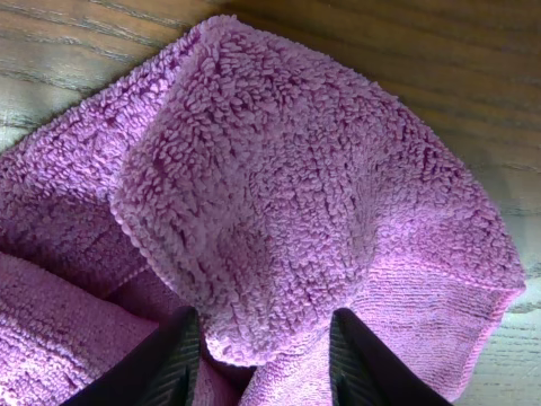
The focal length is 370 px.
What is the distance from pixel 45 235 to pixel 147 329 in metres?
0.043

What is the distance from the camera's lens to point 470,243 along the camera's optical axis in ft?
0.371

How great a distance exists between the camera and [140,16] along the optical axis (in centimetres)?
9.6

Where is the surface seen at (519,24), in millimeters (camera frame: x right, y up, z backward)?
(73, 53, -108)

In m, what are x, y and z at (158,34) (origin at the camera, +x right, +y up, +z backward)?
(-0.031, 0.046, -0.099)

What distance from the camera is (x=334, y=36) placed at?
10.4 cm

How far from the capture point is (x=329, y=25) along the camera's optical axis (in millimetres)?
102

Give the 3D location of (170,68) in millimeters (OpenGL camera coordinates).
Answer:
(-27, 37, -98)

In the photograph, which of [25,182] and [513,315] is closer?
[25,182]

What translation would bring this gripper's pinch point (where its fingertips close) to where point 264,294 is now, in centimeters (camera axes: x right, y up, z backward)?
(0.0, 1.0, -0.3)

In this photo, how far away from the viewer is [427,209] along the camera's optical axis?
0.112 m

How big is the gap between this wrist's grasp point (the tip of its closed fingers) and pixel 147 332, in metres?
0.045

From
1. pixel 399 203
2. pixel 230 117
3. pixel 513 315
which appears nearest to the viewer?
pixel 230 117

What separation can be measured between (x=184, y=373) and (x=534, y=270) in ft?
0.494

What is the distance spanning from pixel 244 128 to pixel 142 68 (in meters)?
0.035

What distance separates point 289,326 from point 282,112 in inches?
2.25

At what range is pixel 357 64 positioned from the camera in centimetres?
10.8

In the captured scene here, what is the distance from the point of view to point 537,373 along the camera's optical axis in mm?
193

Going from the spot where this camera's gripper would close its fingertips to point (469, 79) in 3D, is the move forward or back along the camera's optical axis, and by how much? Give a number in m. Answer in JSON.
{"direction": "forward", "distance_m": 0.019}

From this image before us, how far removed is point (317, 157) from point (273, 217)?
0.019 m

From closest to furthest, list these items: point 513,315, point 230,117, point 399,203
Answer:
point 230,117, point 399,203, point 513,315

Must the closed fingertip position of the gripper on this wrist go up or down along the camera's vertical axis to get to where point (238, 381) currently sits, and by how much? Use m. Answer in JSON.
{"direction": "down", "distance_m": 0.040}

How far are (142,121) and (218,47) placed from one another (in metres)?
0.031

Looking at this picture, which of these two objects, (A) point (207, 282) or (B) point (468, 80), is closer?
(A) point (207, 282)

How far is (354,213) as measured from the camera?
0.328 feet

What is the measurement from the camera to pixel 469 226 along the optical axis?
0.112 metres
